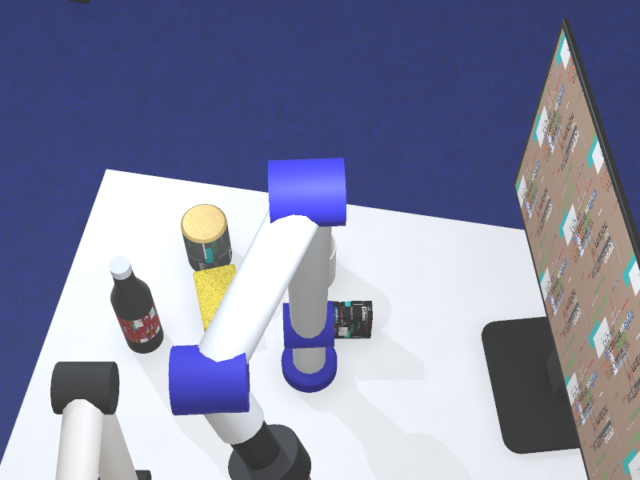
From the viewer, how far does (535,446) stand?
1.442 metres

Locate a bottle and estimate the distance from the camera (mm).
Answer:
(134, 308), 1411 mm

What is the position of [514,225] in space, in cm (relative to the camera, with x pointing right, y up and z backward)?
(52.8, 4.0, -262.4)

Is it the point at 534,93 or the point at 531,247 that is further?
the point at 534,93

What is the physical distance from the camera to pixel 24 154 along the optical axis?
2.751m

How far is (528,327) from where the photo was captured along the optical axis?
1.546 metres

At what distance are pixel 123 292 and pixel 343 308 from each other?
33.6cm

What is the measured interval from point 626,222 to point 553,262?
0.303m

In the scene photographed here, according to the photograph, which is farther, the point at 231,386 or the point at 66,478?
the point at 66,478

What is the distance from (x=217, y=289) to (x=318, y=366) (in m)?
0.215

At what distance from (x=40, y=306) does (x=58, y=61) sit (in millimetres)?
845

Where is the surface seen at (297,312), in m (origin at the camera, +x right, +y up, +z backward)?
(-0.030, -0.094, -1.250)

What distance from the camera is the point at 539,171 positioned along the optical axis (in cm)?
142.0

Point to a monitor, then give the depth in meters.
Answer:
(574, 288), 1.306 meters

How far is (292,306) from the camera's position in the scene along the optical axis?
1244 millimetres

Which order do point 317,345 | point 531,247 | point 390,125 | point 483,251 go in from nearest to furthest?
point 317,345, point 531,247, point 483,251, point 390,125

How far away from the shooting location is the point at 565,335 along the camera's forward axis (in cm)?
136.5

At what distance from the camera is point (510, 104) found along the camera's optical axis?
2.845 metres

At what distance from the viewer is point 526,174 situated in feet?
4.889
